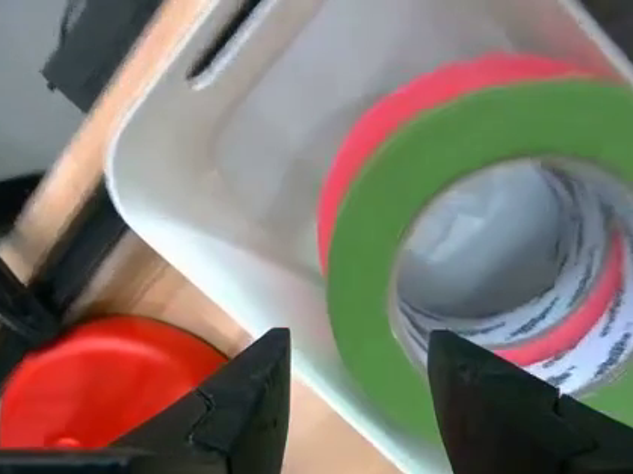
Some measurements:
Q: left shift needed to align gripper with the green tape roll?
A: No
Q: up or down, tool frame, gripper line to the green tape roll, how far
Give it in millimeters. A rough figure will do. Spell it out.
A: Fifty millimetres up
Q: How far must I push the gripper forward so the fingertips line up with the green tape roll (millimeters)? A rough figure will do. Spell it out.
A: Thirty-nine millimetres
